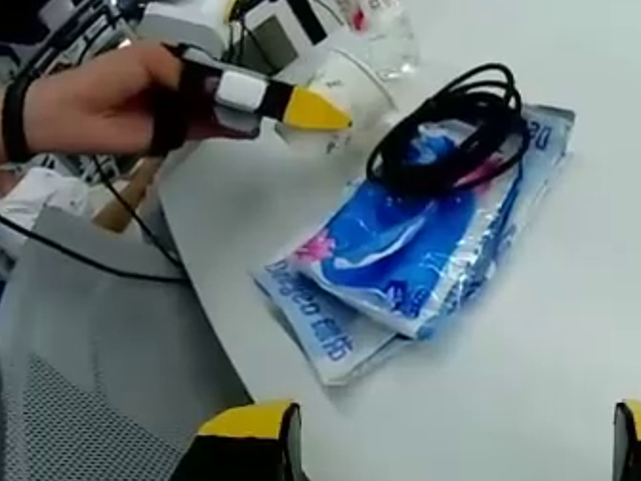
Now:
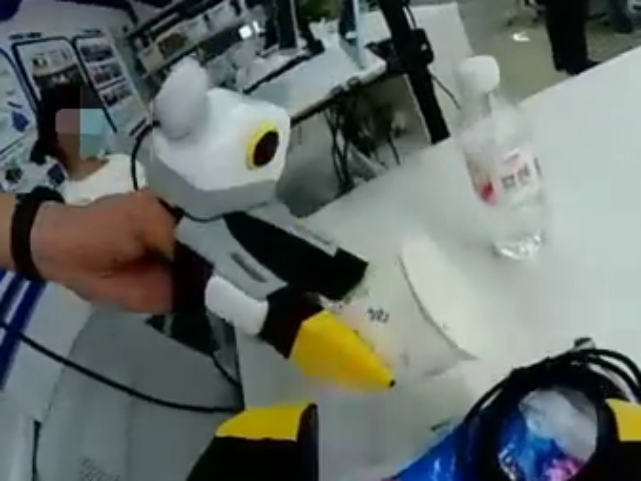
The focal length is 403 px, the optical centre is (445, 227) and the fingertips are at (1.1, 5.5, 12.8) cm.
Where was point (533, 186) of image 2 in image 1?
[396, 8]
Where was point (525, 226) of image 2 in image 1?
[396, 51]
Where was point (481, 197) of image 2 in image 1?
[355, 28]
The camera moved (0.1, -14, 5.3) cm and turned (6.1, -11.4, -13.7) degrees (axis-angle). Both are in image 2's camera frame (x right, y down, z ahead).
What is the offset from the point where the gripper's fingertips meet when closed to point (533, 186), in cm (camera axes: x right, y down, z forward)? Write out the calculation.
In image 1: (396, 8)
Lens distortion: too large to triangulate
Estimated depth ≈ 31.5 cm
Right of the camera ≈ 7.0 cm
Down from the camera ≈ -3.3 cm
From the fingertips = (right, down, depth) - fingertips = (7.0, -3.3, 31.5) - (1.1, 5.5, 12.8) = (5.9, -8.8, 18.7) cm
Between the fingers? no
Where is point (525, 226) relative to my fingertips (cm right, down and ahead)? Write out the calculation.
In image 1: (396, 51)
Lens distortion: too large to triangulate
Estimated depth ≈ 33.6 cm
Right of the camera = (x - centre x) * depth / focal length = (525 - 445) * 33.6 / 403 = 6.7 cm
Down from the camera = (y - centre y) * depth / focal length = (226 - 227) * 33.6 / 403 = -0.1 cm
From the fingertips = (right, down, depth) - fingertips = (6.7, -0.1, 33.6) - (1.1, 5.5, 12.8) = (5.6, -5.6, 20.8) cm
Between the fingers? no
